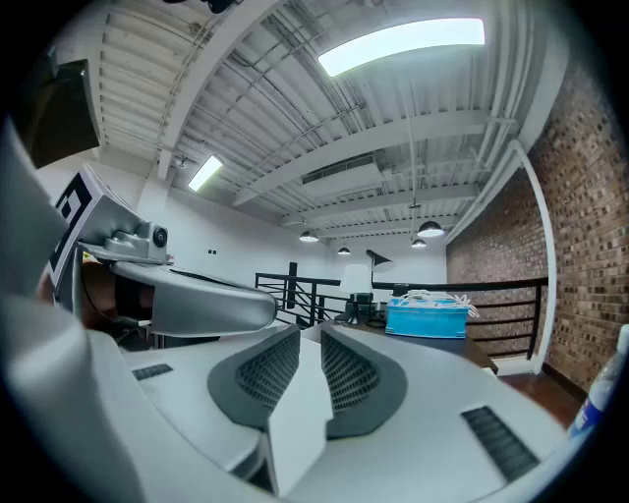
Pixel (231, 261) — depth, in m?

3.31

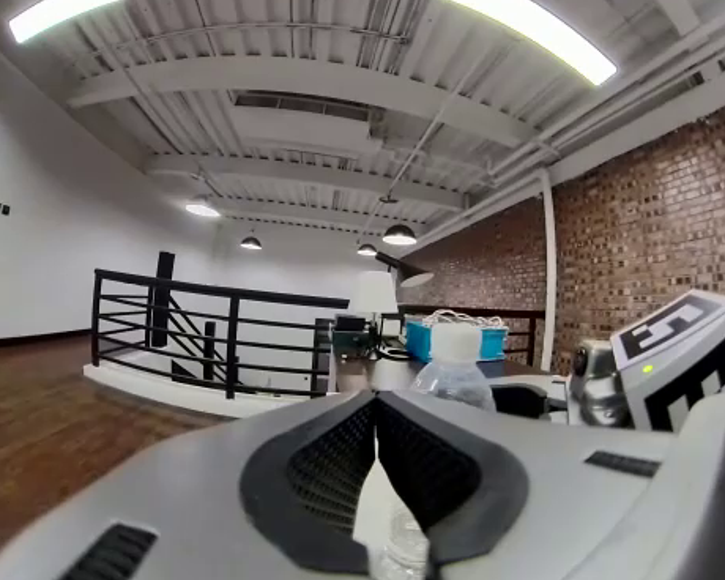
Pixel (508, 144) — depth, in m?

1.90

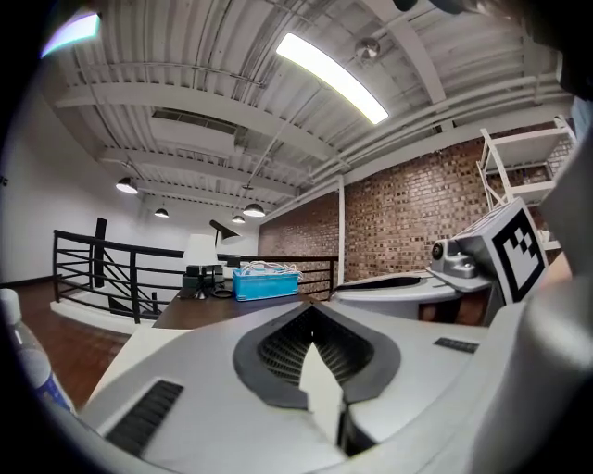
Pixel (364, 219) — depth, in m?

2.11

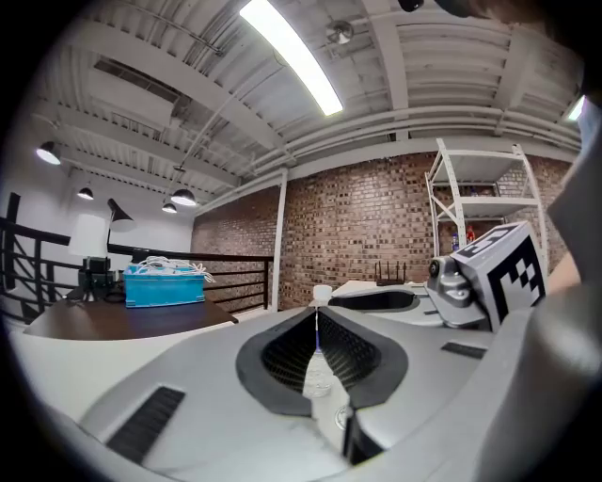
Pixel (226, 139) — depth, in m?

1.92

